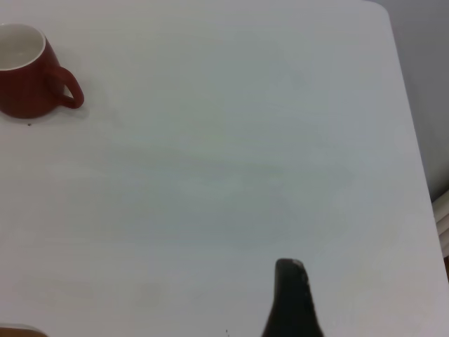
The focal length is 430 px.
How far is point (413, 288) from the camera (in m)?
0.487
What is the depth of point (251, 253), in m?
0.490
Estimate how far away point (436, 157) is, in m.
1.038
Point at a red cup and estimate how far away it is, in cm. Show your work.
Pixel: (33, 80)
Endpoints: (41, 32), (41, 115)
Span in pixels = 115 - 32 = 83 px
Actual span: about 10.3 cm
Depth = focal length * actual span / span in pixels = 430 * 10.3 / 83 = 53.4 cm
